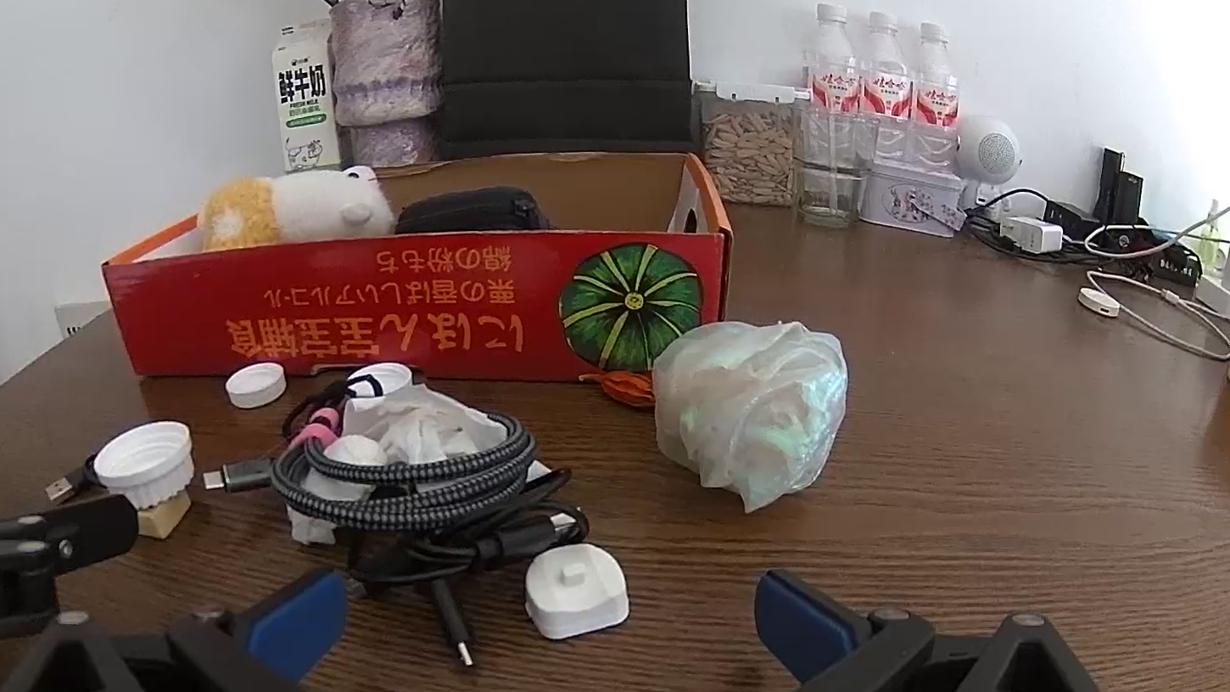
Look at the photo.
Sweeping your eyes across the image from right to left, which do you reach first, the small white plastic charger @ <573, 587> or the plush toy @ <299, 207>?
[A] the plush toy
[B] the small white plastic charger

B

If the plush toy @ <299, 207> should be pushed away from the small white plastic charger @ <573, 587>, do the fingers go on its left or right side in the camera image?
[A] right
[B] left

A

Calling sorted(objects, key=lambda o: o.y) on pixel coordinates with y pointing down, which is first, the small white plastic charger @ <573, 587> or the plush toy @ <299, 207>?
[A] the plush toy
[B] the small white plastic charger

A

